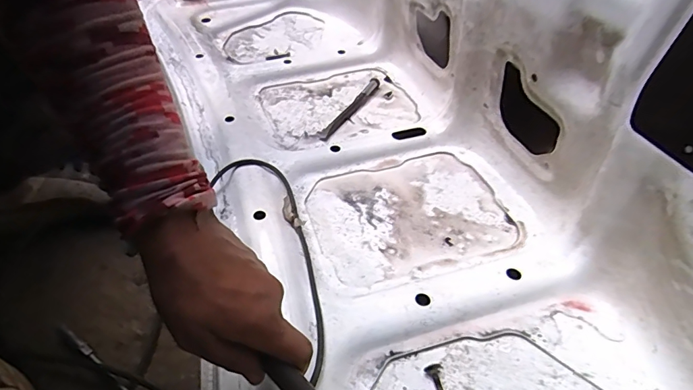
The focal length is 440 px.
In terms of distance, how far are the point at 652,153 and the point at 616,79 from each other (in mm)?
68

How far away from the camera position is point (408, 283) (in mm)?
465

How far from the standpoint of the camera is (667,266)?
39.3 cm

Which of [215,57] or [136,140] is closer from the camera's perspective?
[136,140]

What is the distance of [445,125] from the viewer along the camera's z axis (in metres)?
0.643

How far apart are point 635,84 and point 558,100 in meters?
0.094

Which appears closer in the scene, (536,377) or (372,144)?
(536,377)

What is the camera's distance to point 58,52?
9.26 inches

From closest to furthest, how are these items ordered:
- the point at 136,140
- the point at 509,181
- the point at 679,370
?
the point at 136,140, the point at 679,370, the point at 509,181

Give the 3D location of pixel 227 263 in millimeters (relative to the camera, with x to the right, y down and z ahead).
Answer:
(-78, 44, 277)

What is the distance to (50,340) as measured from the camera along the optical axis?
0.402m

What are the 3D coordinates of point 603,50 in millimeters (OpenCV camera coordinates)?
(218, -125, 409)

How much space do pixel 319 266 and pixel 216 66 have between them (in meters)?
0.450

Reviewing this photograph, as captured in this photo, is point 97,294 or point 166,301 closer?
point 166,301

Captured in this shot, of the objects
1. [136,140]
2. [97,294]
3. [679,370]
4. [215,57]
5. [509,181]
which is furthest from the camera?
[215,57]

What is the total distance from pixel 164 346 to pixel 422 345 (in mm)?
246

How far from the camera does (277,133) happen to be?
0.654 m

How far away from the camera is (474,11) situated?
53.3 cm

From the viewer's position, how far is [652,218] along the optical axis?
0.398 meters

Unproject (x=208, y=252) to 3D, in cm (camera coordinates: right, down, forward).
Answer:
(-8.9, 3.7, 27.1)

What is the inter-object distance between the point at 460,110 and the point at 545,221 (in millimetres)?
192

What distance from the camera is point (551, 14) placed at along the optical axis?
0.438m

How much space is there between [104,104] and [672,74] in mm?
472
